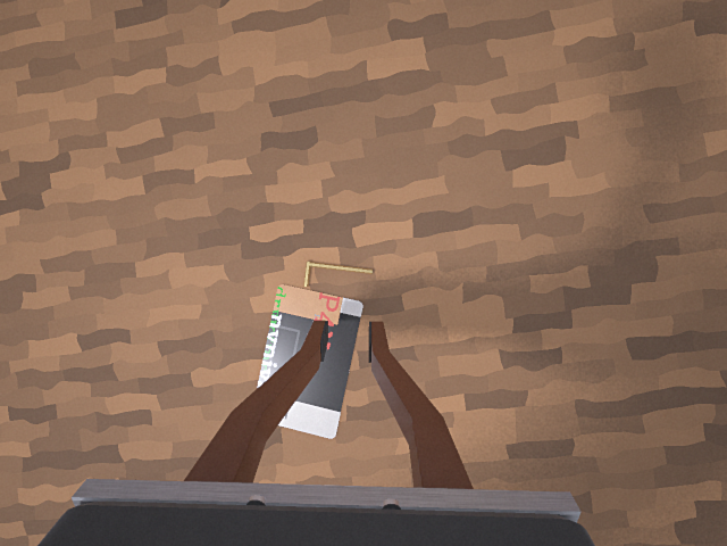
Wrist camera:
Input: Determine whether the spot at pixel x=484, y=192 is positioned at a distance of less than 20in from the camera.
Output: yes
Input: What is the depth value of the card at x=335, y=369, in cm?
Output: 20.7cm
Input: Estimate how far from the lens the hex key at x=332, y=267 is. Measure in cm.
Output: 20.5cm
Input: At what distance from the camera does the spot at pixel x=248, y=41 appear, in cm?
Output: 21.1cm
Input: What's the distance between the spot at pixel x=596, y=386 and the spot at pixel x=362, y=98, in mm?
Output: 217mm
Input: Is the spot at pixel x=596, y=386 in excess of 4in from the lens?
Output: yes
